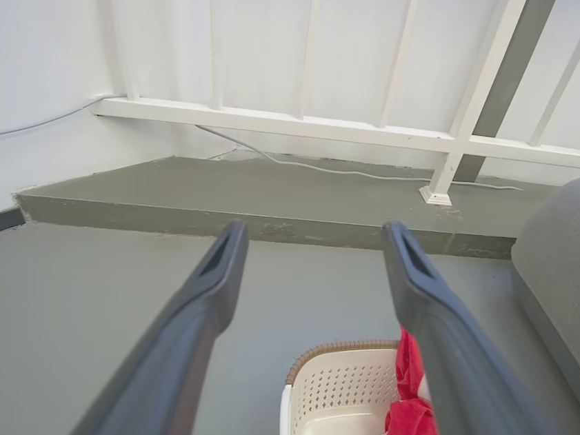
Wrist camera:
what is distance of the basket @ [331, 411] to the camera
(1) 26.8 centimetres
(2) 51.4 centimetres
2

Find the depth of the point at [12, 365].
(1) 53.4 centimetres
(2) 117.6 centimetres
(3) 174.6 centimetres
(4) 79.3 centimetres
1

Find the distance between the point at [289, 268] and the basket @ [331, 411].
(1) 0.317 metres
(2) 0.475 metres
1

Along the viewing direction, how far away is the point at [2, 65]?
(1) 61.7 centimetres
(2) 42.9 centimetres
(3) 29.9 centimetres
1

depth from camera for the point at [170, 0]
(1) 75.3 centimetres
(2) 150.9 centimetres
1

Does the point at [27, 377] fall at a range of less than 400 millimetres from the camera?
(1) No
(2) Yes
1

